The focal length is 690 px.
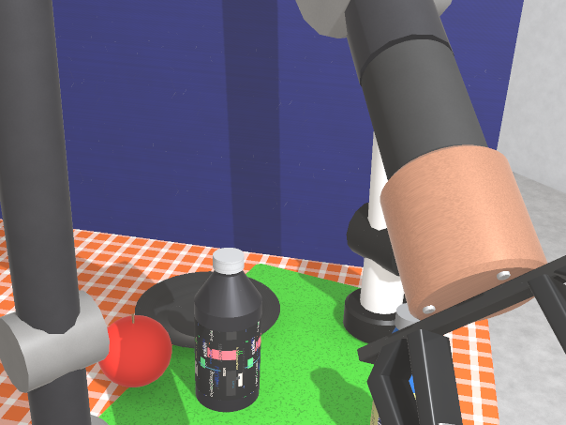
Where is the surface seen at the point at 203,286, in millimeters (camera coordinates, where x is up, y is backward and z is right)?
(-72, -673, -77)

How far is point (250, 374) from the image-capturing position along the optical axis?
69.2 centimetres

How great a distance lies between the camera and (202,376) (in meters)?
0.691

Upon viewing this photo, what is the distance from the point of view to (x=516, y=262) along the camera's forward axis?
0.831 ft

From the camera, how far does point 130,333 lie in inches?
27.62

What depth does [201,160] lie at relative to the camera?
1213 millimetres

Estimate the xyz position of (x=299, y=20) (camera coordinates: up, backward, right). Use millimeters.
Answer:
(300, -1081, 26)

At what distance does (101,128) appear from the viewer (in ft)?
4.029

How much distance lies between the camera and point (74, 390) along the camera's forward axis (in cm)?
56.7

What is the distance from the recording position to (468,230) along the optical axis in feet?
0.851

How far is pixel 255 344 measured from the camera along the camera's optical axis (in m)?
0.683

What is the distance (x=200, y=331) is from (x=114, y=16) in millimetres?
669

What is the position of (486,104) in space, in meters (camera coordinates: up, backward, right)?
(0.169, -1.071, 0.320)

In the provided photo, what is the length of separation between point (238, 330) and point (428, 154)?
16.43 inches

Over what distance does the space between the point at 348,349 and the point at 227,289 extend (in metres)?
0.216

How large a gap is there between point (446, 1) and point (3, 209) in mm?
334
